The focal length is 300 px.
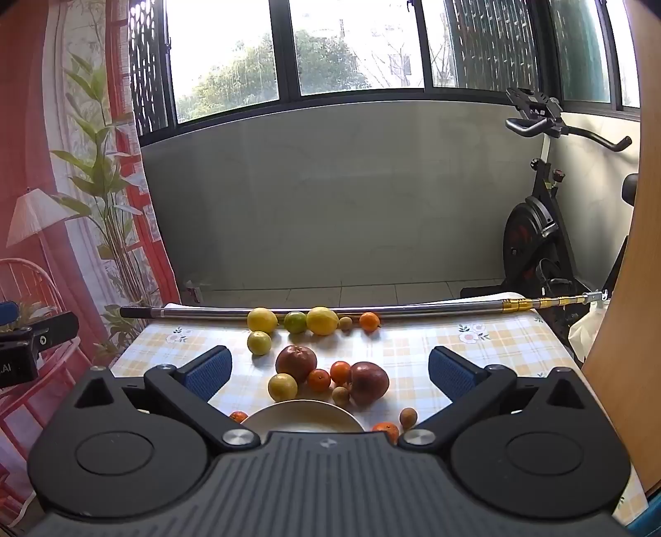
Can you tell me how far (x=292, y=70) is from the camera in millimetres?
1399

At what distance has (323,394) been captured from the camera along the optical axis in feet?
1.55

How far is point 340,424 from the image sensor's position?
39.9cm

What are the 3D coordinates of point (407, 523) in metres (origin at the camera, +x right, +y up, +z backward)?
(0.012, -0.039, -0.035)

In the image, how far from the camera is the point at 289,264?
174.6 cm

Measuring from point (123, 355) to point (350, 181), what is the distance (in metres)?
1.27

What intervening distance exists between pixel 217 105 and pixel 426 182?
1256 millimetres

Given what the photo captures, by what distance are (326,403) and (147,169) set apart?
1.80m

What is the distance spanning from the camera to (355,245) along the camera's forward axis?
164.6 cm

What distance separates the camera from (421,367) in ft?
1.62

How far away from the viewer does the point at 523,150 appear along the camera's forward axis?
4.193ft

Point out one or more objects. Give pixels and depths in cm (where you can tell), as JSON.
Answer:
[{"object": "metal pole", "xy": [413, 310], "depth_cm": 62.0}, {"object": "white plate", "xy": [302, 417], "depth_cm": 42.1}, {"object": "printed red curtain", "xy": [62, 186]}, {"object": "wooden panel", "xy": [620, 330]}, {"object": "green lime", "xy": [294, 322], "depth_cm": 61.4}, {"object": "checked tablecloth", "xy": [475, 355]}]

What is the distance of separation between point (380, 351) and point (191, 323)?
453 millimetres

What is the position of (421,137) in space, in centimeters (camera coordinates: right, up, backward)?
(45.3, 65.9, -135.1)

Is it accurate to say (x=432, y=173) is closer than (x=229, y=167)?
Yes

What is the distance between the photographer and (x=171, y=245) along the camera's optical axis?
1.78 metres

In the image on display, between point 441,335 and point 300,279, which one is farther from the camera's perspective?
point 300,279

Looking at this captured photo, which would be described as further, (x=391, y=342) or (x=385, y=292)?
(x=385, y=292)
